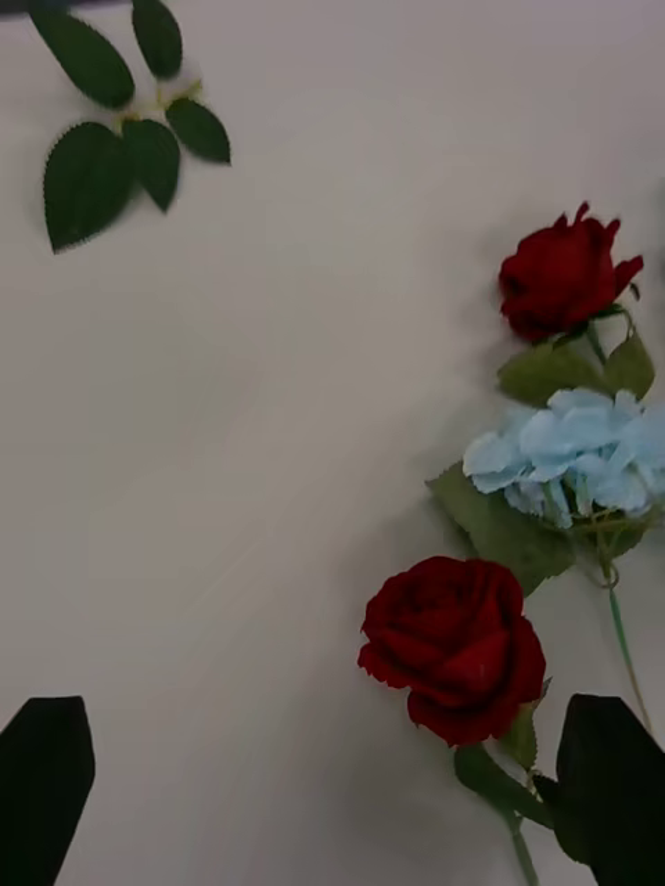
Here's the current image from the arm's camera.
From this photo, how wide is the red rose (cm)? Close to 8.2 cm.
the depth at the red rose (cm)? The camera is 24.4 cm from the red rose.
